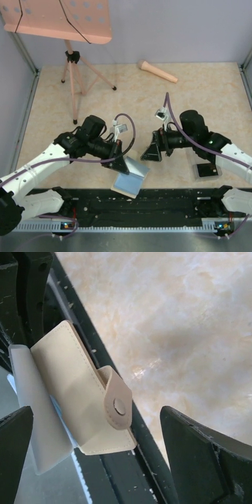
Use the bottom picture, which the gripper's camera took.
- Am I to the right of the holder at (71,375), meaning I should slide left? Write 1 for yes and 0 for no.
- 1
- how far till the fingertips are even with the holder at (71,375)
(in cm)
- Looks like 3.2 cm.
